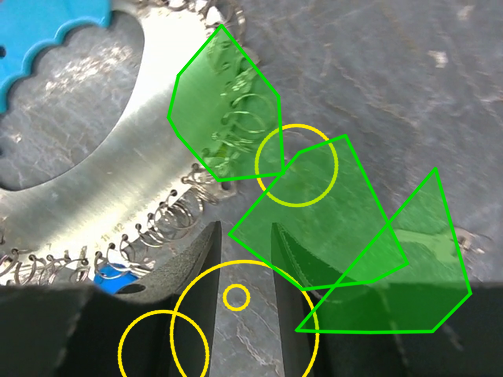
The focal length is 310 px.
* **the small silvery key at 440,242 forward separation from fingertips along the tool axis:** 2.0 cm
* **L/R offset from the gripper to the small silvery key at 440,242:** Right by 12.5 cm
